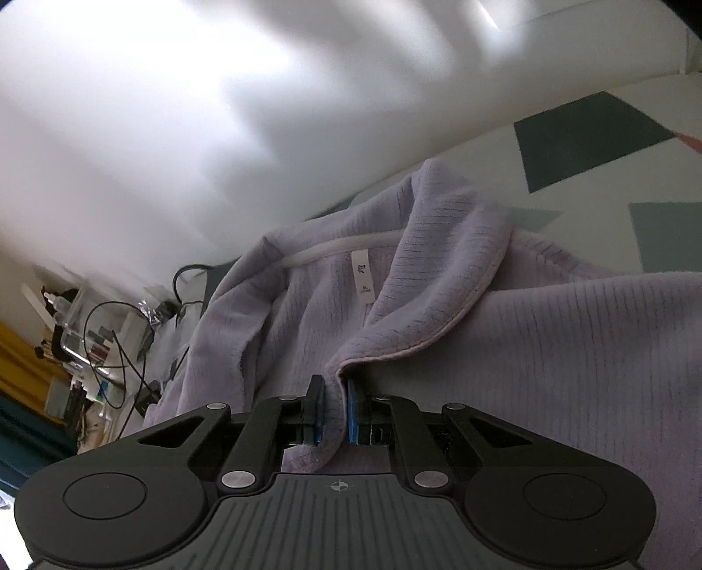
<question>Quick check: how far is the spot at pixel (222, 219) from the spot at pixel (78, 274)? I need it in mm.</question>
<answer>Roughly 515 mm in a straight line.</answer>
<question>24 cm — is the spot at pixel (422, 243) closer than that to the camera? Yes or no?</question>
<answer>Yes</answer>
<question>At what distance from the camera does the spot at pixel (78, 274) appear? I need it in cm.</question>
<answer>It's about 59.5 cm away.</answer>
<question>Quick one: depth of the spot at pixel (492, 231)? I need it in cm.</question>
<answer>Around 12.7 cm.</answer>
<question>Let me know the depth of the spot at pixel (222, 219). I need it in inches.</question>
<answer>The spot at pixel (222, 219) sits about 15.5 in away.</answer>
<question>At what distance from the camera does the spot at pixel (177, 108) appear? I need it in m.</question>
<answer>About 0.256 m.</answer>
